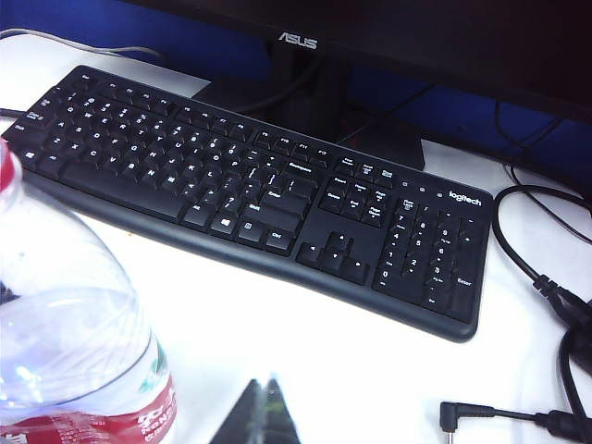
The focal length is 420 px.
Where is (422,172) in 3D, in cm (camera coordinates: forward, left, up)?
(39.6, -11.4, 4.5)

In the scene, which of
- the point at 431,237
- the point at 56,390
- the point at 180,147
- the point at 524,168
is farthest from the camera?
the point at 524,168

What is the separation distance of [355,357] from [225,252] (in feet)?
0.425

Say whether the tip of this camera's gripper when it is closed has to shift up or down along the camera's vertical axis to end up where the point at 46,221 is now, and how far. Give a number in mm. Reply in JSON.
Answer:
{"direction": "up", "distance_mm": 37}

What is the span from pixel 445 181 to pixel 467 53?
13.2 centimetres

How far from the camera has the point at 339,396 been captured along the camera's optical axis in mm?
285

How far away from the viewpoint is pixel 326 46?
31.9 centimetres

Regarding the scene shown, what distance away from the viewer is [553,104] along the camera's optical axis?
0.300 metres

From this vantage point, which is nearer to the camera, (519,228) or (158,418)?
(158,418)

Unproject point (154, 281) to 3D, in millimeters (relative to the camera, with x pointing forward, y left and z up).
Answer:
(327, 114, -47)

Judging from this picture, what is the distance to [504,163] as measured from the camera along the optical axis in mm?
483

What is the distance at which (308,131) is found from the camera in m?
0.421

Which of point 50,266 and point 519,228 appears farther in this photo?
point 519,228

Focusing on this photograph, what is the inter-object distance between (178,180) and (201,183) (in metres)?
0.019

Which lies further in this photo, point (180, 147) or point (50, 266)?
point (180, 147)

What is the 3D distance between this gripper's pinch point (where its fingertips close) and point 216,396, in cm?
20.1

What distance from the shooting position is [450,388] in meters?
0.298

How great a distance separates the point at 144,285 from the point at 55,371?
0.626 ft

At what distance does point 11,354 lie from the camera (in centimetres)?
12.4

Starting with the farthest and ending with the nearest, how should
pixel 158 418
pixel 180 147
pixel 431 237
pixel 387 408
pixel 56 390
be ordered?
pixel 180 147, pixel 431 237, pixel 387 408, pixel 158 418, pixel 56 390

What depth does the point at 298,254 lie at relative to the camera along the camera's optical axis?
336mm

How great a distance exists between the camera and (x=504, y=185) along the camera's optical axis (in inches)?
18.09

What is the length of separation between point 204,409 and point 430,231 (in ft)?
0.729

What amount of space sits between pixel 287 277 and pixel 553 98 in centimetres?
23.3

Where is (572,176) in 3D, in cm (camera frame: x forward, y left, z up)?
(48.1, -30.8, 5.1)

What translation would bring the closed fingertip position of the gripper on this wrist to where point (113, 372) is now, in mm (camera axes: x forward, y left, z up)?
(59, 60, -18)

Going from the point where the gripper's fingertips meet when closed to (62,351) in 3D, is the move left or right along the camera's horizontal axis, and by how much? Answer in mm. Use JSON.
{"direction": "left", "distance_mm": 67}
